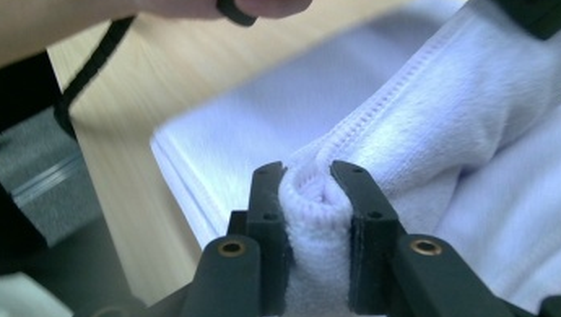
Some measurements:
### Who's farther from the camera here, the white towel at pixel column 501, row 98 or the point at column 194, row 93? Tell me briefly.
Looks like the point at column 194, row 93.

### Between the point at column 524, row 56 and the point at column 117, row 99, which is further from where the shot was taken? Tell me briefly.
That's the point at column 117, row 99.

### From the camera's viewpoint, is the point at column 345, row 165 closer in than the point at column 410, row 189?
yes

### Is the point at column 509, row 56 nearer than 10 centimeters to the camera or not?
no

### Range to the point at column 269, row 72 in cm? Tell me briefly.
It's about 26.9 centimeters away.

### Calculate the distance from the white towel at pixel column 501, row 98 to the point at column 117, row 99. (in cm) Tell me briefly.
~27.4 centimeters

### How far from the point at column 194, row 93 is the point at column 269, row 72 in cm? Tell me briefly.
Around 6.1 centimeters, point to point.

